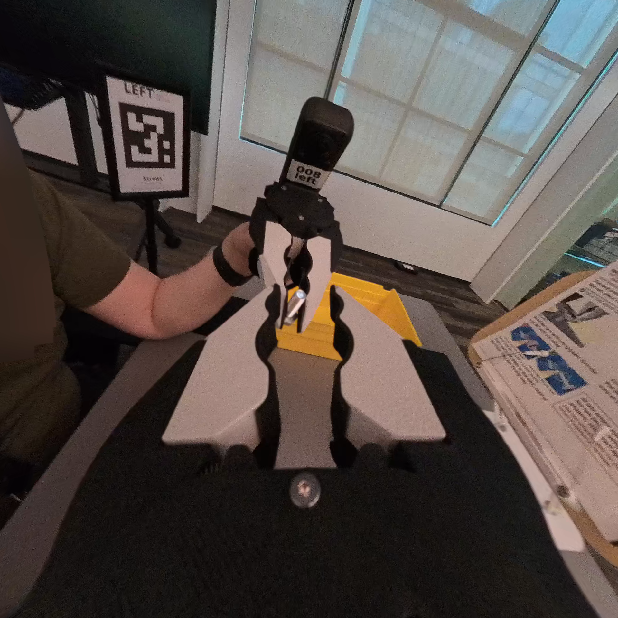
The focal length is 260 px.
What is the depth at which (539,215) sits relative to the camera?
2762 millimetres

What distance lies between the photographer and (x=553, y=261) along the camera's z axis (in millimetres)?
2859

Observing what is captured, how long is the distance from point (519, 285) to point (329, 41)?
3.190 meters

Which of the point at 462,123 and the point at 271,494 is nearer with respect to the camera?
the point at 271,494

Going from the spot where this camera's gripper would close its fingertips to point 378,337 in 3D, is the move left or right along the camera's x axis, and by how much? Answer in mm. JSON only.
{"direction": "right", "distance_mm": 27}

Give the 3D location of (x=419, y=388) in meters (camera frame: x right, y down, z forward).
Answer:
(0.032, 0.023, 0.075)

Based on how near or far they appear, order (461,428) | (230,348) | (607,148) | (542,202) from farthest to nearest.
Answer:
1. (542,202)
2. (607,148)
3. (230,348)
4. (461,428)

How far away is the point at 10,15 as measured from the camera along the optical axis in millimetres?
1016

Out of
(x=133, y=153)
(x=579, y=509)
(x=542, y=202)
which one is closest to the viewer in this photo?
(x=579, y=509)

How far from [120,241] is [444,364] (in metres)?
2.210

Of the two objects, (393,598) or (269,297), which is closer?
(393,598)

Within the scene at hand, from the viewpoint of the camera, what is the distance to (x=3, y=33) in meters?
1.046

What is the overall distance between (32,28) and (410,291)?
293.9cm

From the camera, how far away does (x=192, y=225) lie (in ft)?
8.025

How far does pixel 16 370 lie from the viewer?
315 mm

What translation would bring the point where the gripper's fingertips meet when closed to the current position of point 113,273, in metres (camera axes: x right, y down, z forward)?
(-0.289, -0.040, 0.231)

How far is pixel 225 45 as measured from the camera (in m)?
2.109

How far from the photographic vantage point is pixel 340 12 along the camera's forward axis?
81.41 inches

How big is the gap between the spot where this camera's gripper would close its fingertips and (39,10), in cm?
176.8

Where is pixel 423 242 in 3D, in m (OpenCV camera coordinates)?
(1.376, -0.801, 3.126)

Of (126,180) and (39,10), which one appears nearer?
(126,180)

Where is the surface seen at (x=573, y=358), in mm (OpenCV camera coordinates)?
(375, 69, 367)

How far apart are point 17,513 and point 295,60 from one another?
306.8cm

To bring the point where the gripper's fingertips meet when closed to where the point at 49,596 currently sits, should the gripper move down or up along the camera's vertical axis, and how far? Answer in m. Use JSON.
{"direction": "down", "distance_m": 0.059}

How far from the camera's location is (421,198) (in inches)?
114.23

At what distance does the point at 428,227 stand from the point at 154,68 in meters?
2.817

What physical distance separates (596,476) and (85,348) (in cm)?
85.3
